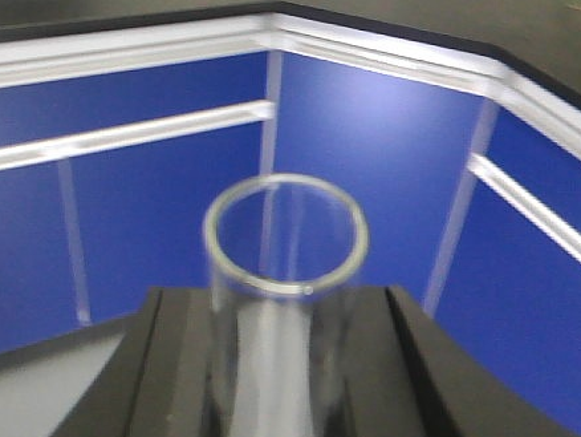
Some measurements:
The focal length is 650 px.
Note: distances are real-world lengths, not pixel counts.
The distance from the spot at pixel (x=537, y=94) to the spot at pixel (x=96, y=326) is 1.02 m.
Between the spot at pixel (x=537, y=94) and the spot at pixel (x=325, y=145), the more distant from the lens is the spot at pixel (x=325, y=145).
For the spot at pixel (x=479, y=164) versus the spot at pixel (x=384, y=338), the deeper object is the spot at pixel (x=479, y=164).
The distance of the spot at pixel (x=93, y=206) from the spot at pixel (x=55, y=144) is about 0.16 m.
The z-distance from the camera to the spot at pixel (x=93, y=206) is 1.17 m.
